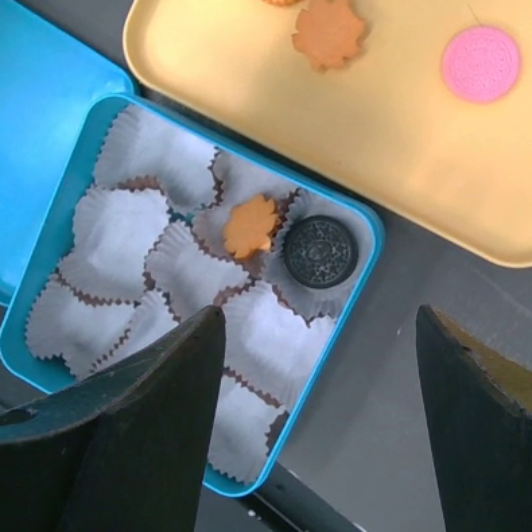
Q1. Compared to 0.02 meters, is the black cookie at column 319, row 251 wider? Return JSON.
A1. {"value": true}

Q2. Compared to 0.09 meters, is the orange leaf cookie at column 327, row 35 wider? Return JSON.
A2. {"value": false}

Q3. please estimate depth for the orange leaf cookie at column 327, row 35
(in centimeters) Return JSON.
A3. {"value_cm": 31.9}

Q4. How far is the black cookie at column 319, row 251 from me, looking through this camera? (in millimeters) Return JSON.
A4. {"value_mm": 330}

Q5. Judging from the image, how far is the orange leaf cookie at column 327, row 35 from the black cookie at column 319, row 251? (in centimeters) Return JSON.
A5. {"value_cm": 13.1}

